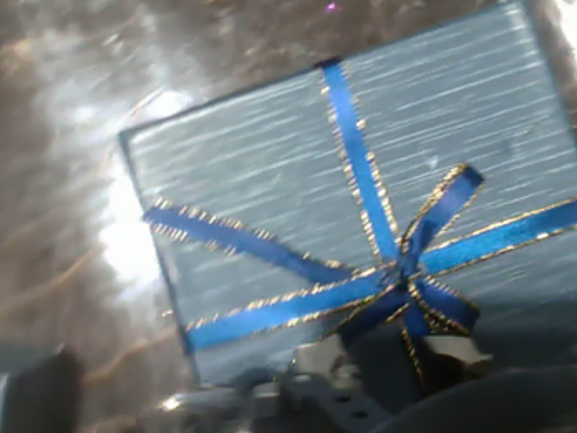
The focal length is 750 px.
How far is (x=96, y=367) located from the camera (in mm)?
285

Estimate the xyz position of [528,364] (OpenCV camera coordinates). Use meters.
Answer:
(0.081, 0.050, 0.260)

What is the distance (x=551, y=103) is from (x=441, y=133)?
3.9 centimetres

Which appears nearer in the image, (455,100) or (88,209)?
(455,100)

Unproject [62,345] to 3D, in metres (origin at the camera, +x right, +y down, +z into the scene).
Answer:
(-0.086, 0.049, 0.283)

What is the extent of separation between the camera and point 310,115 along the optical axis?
259mm

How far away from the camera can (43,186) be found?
11.26 inches

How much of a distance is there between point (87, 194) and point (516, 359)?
16.7 cm

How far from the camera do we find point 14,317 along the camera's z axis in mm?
284

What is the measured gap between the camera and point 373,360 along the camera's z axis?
25.7 cm

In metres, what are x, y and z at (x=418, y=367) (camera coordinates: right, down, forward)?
(0.044, 0.051, 0.257)

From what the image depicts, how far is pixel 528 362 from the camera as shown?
0.854 ft

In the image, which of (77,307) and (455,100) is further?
(77,307)

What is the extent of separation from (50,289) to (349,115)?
0.131 m

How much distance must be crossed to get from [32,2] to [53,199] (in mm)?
78

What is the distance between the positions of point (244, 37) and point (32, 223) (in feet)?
0.359

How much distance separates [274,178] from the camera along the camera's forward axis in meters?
0.259

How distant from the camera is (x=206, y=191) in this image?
25.7 cm

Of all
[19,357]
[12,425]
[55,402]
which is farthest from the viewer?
[55,402]

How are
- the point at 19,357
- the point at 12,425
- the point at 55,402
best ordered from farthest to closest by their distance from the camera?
1. the point at 55,402
2. the point at 19,357
3. the point at 12,425

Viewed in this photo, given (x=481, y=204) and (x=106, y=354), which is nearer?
(x=481, y=204)

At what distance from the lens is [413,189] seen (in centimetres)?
26.0

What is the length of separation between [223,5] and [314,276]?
0.374 feet
